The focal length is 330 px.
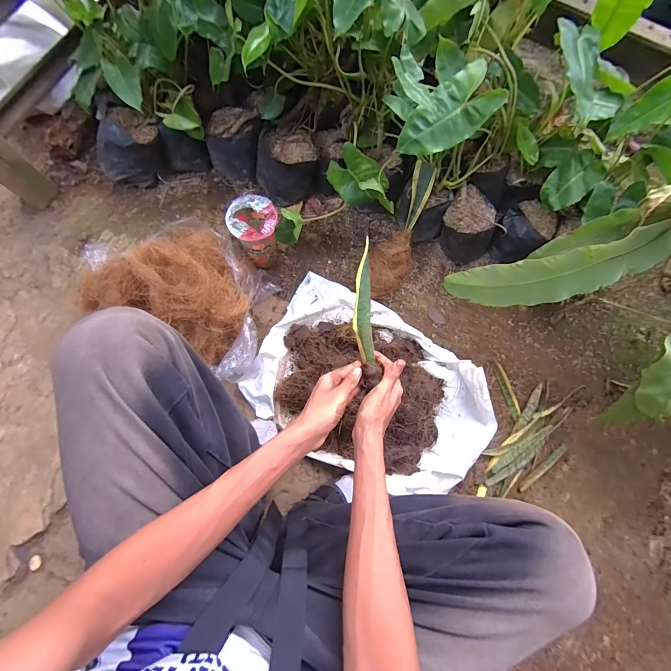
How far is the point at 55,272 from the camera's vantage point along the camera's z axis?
72.7 centimetres

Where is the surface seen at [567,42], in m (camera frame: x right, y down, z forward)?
(0.327, -0.413, 0.464)

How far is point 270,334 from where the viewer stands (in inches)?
26.69

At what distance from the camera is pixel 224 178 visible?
79.4 centimetres

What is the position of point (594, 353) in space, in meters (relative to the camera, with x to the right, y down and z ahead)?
(0.575, 0.040, 0.733)

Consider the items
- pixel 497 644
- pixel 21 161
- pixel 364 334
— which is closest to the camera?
pixel 497 644

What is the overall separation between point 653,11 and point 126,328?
1969 millimetres

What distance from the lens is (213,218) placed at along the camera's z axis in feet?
2.559

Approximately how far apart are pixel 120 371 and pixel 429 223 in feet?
2.071

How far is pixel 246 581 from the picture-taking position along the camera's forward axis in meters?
0.375

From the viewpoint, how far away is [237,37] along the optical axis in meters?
0.511

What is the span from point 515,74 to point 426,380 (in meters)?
0.548

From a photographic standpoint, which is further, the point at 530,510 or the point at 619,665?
the point at 619,665

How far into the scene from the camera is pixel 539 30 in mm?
614

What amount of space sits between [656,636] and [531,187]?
0.902 m

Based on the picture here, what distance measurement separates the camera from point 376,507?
0.390 m

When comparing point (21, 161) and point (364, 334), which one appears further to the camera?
point (21, 161)

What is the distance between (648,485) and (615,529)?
120mm

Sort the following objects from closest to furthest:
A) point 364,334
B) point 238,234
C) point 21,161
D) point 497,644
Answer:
point 497,644, point 364,334, point 238,234, point 21,161

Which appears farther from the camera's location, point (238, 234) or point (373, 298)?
point (373, 298)

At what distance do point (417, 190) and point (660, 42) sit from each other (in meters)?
0.471

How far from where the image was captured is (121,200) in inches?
30.11

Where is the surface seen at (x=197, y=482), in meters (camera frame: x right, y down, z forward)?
(-0.155, 0.164, 0.368)
